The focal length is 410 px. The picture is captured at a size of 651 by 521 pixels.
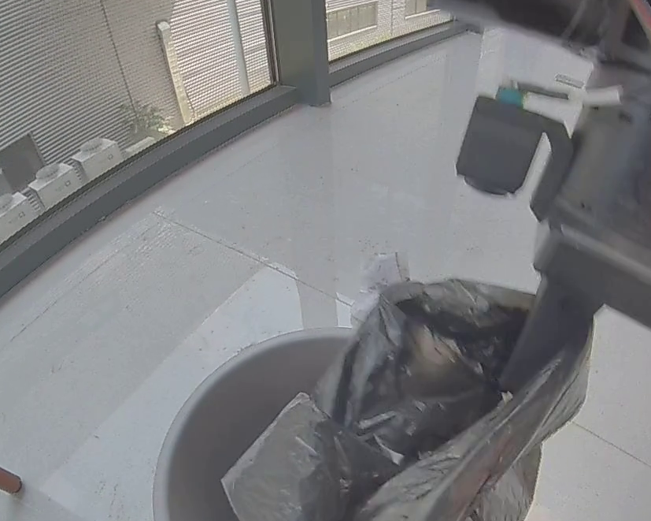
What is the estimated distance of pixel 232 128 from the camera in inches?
43.32

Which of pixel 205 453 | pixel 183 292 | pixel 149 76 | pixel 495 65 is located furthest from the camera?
pixel 495 65

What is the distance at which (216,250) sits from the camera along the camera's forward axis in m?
0.767

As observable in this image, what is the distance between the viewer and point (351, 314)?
645mm

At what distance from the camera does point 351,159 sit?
0.999m

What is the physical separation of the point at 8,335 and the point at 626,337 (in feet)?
3.576

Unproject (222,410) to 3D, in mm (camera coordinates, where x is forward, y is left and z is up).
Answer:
(290, 79, -111)

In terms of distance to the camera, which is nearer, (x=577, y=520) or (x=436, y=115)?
(x=577, y=520)

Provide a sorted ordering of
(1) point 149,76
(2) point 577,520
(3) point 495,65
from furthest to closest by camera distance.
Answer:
(3) point 495,65
(1) point 149,76
(2) point 577,520

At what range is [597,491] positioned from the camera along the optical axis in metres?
0.401

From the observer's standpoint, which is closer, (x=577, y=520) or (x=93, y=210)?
(x=577, y=520)

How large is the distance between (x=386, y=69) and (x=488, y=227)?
1.008 metres

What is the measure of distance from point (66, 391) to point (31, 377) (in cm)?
8.8

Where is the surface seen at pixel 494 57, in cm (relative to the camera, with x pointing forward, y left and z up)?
(170.7, -73.3, 92.0)

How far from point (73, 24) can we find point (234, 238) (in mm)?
586

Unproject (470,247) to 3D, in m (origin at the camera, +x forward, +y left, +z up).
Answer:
(0.749, -0.267, 0.031)

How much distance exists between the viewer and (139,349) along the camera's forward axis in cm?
59.8

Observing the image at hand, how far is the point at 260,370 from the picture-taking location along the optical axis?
30.7 cm

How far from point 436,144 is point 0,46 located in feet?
3.268

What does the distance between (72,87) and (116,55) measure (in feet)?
0.427

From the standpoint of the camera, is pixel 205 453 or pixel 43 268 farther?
pixel 43 268

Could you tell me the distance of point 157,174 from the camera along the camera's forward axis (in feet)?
3.110

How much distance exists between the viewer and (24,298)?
0.703 metres
